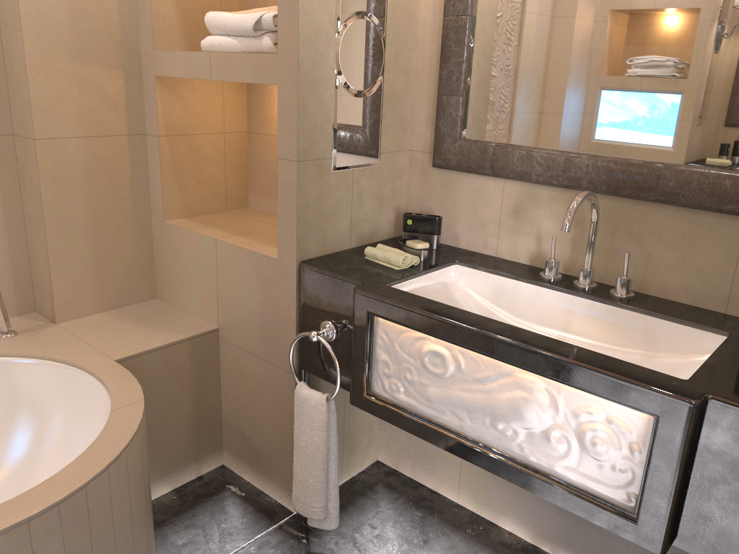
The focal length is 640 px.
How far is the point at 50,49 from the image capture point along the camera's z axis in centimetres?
190

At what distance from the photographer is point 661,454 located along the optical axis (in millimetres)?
1177

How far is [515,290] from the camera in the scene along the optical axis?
1780 mm

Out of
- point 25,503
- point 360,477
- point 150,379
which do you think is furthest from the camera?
point 360,477

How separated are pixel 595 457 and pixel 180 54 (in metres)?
1.63

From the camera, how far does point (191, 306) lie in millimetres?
2233

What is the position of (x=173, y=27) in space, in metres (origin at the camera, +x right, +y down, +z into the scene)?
(-0.64, -0.82, 2.10)

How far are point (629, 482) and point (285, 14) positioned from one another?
1.36 meters

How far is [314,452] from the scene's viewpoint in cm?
178

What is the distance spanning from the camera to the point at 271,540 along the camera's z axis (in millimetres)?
1953

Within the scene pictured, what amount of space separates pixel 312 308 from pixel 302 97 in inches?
22.7

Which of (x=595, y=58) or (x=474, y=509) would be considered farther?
(x=474, y=509)

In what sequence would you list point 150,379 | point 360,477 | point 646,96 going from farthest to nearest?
point 360,477 → point 150,379 → point 646,96

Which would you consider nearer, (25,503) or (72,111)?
(25,503)

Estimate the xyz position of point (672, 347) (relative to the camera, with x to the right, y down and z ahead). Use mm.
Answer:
(721, 167, 1521)

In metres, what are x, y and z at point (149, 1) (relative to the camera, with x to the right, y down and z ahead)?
(-0.69, -0.87, 2.02)

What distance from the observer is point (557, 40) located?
1.67 meters

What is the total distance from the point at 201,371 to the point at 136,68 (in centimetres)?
103

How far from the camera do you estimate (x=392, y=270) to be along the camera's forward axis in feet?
5.82

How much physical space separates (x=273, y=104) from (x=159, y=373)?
3.32 feet

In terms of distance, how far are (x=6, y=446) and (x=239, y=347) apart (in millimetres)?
727

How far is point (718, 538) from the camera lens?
1188 millimetres

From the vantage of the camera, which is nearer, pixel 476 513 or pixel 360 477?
pixel 476 513
